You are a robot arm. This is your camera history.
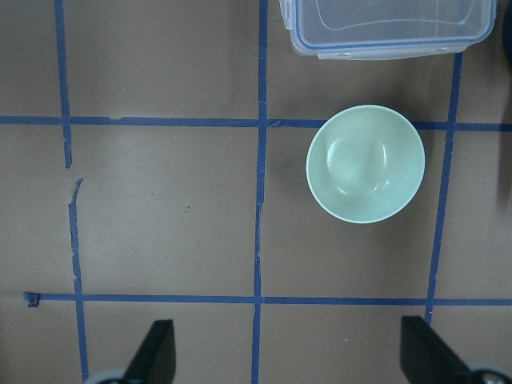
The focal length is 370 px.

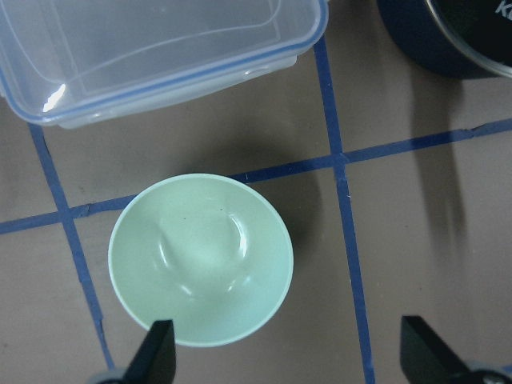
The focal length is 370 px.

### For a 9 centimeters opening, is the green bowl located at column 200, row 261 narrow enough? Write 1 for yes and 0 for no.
0

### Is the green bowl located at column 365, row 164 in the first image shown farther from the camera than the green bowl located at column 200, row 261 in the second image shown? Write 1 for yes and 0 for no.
1

